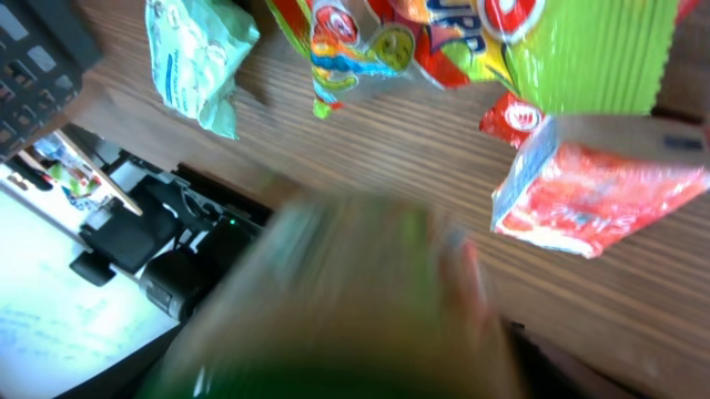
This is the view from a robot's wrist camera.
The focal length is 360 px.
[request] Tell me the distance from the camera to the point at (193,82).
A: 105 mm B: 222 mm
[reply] B: 222 mm
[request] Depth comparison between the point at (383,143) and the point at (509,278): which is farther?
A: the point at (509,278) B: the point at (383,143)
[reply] A: the point at (509,278)
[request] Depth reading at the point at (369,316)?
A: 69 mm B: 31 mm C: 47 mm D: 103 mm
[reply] A: 69 mm
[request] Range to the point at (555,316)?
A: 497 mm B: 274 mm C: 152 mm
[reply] B: 274 mm
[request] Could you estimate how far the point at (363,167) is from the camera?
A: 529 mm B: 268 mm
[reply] B: 268 mm
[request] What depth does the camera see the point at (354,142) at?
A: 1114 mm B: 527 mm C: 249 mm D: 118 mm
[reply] C: 249 mm
